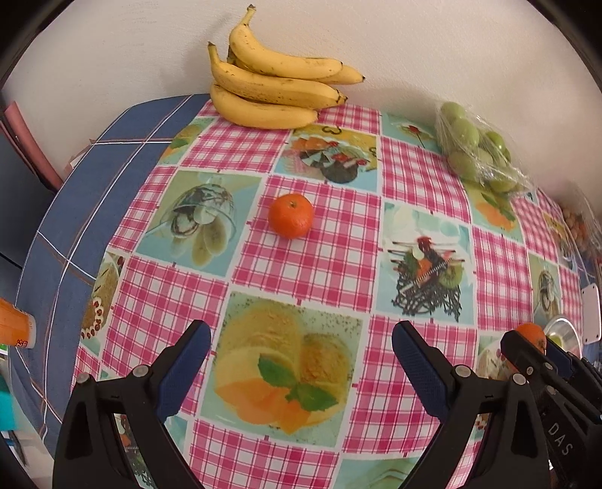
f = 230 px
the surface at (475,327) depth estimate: 17.6 cm
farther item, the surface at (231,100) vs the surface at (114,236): The surface at (231,100)
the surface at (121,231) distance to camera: 21.3 cm
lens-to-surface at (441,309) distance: 18.5 cm
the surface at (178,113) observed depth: 31.2 cm
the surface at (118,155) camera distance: 27.3 cm
